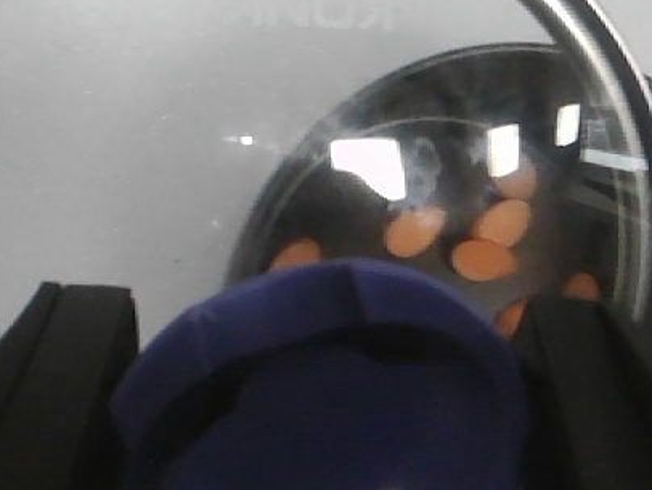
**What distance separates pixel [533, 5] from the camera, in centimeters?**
16.8 centimeters

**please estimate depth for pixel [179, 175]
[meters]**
0.297 meters

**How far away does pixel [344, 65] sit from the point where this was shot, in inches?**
12.2 inches

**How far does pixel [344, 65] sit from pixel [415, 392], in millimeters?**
223 millimeters

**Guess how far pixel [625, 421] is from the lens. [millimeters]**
95 millimeters

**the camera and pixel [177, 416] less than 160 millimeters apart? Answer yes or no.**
yes

